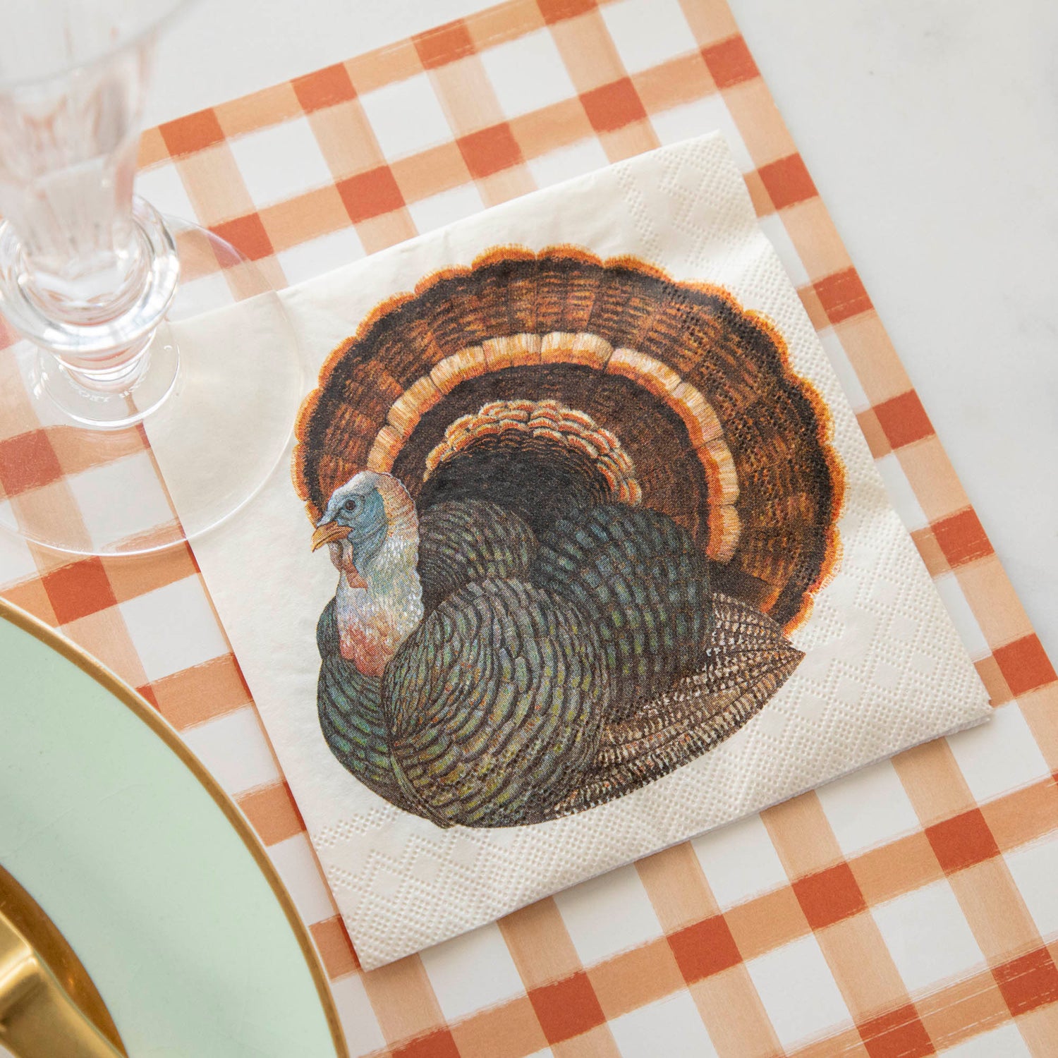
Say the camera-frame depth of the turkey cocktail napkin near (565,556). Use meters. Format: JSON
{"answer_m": 0.282}
